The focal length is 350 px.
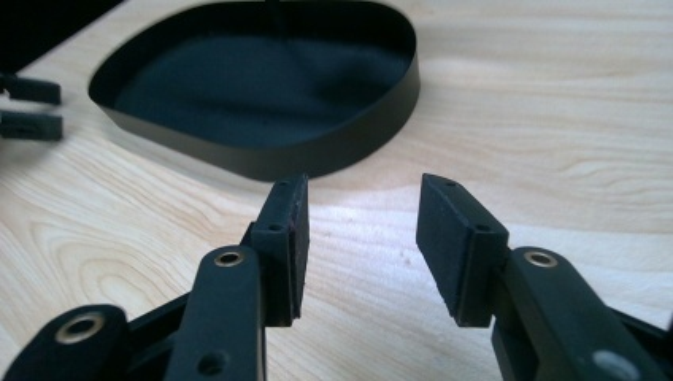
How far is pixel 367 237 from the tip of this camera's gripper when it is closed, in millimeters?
55

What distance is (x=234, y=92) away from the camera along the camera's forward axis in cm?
27.4

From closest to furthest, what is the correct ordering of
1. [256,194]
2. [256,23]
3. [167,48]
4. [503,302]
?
1. [503,302]
2. [256,194]
3. [256,23]
4. [167,48]

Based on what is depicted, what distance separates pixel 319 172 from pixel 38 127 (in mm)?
262

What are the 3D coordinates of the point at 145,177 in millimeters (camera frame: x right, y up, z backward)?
(-133, 9, -240)

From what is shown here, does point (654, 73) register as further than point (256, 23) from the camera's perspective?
No

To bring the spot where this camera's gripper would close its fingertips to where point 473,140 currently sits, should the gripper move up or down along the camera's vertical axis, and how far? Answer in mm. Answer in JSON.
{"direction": "up", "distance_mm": 33}

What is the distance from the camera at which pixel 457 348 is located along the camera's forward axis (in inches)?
4.97

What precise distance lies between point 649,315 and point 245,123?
0.764ft

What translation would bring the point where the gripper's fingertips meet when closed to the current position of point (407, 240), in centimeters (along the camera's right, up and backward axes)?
(2.4, -1.7, -4.6)

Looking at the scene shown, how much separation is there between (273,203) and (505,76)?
18.4 cm

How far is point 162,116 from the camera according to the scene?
283 mm

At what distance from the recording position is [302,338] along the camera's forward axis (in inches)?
5.64

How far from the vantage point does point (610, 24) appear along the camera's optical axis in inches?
8.40

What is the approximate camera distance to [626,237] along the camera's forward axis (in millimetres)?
134

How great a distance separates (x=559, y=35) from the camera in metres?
0.218

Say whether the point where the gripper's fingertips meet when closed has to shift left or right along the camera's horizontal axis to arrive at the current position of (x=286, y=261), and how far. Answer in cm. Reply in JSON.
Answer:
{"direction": "left", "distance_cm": 1.9}

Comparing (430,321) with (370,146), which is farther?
(370,146)

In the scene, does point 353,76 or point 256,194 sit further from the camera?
point 353,76

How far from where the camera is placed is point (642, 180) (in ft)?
0.482

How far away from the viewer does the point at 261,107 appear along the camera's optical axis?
0.252 meters

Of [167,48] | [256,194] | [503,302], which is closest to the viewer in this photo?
[503,302]

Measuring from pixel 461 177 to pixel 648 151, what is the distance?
81mm

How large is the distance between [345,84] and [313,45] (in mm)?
69

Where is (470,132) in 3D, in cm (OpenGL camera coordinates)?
(7.3, 3.1, -18.8)

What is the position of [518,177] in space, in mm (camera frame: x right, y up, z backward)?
(86, 6, -163)

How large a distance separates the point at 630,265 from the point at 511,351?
99mm
